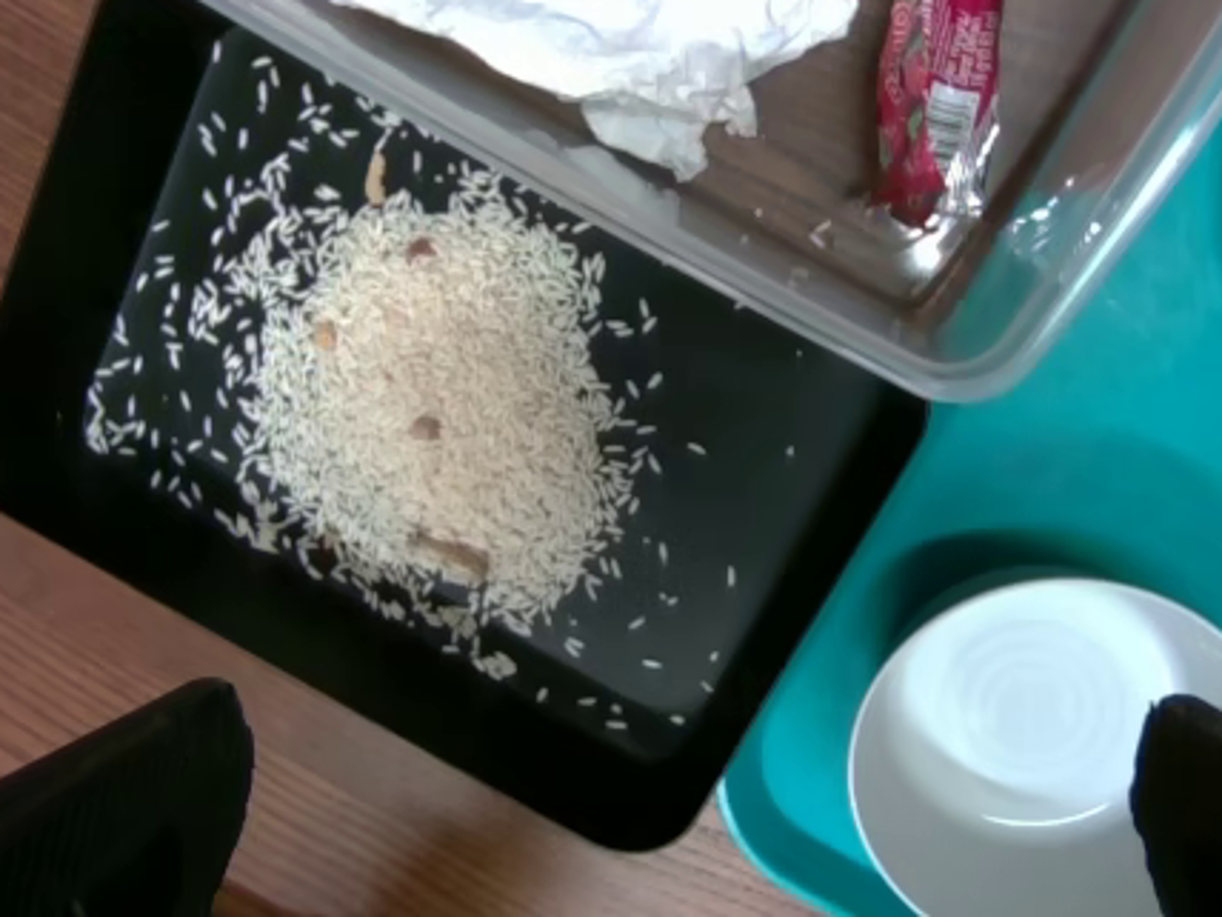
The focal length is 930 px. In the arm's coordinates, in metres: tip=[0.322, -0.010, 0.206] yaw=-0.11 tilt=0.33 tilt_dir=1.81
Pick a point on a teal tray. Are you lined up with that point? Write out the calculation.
Teal tray: at (1186, 469)
Spot straight below the gripper: (775, 405)
Offset right in the image ≈ 0.130 m
Offset up in the image ≈ -0.016 m
Image right, in the arm's axes = (cos(yaw), sin(yaw)) = (cos(-0.11), sin(-0.11)) = (0.994, -0.110)
Image up, in the arm's axes = (-sin(yaw), cos(yaw)) = (0.110, 0.994)
Move = offset right × image right + offset up × image up = 0.130 × (0.994, -0.110) + (-0.016) × (0.110, 0.994) = (0.127, -0.030) m
New position = tip + move = (0.322, -0.010) + (0.127, -0.030) = (0.449, -0.040) m
Distance to move = √(0.127² + (-0.030)²) = 0.130 m
Lined up (within 0.02 m)? 0.130 ≥ 0.02, so no
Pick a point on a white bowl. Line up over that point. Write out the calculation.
White bowl: at (1015, 692)
Spot straight below the gripper: (775, 405)
Offset right in the image ≈ 0.082 m
Offset up in the image ≈ -0.093 m
Image right, in the arm's axes = (cos(yaw), sin(yaw)) = (cos(-0.11), sin(-0.11)) = (0.994, -0.110)
Image up, in the arm's axes = (-sin(yaw), cos(yaw)) = (0.110, 0.994)
Move = offset right × image right + offset up × image up = 0.082 × (0.994, -0.110) + (-0.093) × (0.110, 0.994) = (0.071, -0.101) m
New position = tip + move = (0.322, -0.010) + (0.071, -0.101) = (0.393, -0.111) m
Distance to move = √(0.071² + (-0.101)²) = 0.123 m
Lined up before moving (within 0.02 m)? 0.123 ≥ 0.02, so no
